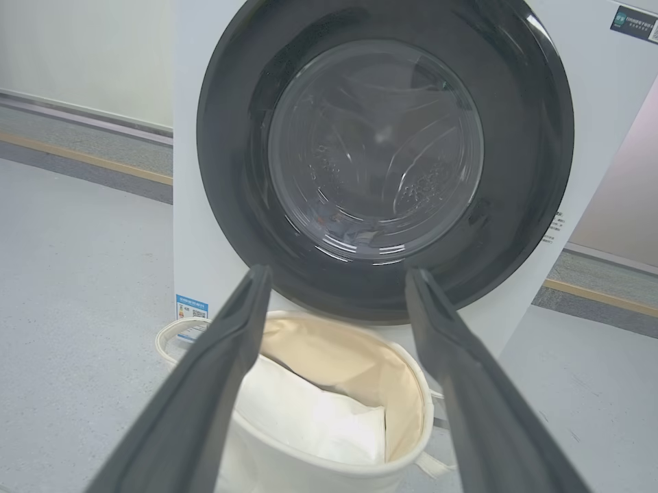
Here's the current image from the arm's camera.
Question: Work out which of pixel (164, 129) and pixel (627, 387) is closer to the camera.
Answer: Pixel (627, 387)

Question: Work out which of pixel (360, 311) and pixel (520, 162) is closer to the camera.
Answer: Pixel (520, 162)

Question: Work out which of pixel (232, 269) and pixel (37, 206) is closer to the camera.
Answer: Pixel (232, 269)

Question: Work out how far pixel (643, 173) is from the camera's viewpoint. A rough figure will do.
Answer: Around 43 inches

